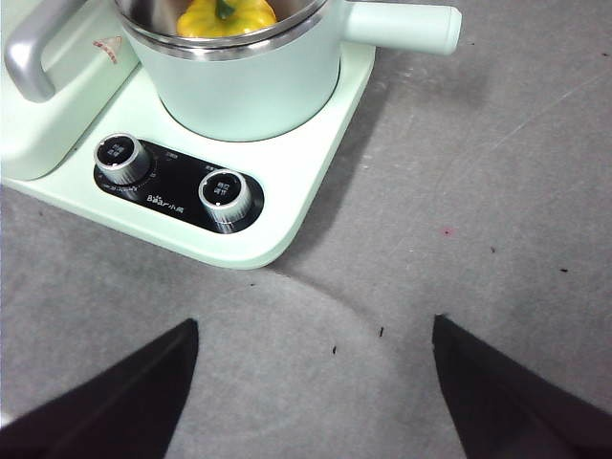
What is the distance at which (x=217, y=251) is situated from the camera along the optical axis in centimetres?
29.4

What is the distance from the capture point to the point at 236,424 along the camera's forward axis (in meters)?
0.296

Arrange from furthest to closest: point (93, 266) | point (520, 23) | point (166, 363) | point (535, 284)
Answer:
point (520, 23) → point (93, 266) → point (535, 284) → point (166, 363)

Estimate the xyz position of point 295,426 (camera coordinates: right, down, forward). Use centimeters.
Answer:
(-1.3, 13.4, 29.4)

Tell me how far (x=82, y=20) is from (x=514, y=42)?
401mm

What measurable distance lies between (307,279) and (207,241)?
0.285ft

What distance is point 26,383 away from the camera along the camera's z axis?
0.314 m

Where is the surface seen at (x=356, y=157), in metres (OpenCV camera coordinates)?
(0.039, -0.064, 0.390)

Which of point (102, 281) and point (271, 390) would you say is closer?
point (271, 390)

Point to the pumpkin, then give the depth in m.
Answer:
(225, 15), 0.319 m

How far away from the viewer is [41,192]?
322 mm

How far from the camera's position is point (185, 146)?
334mm

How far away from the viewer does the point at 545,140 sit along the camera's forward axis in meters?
0.388

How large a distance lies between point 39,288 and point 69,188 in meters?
0.091

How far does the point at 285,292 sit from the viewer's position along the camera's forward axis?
1.103 ft

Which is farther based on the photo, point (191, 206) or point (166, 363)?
point (191, 206)

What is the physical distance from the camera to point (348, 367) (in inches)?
12.16

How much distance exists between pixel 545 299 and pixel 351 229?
0.155 m
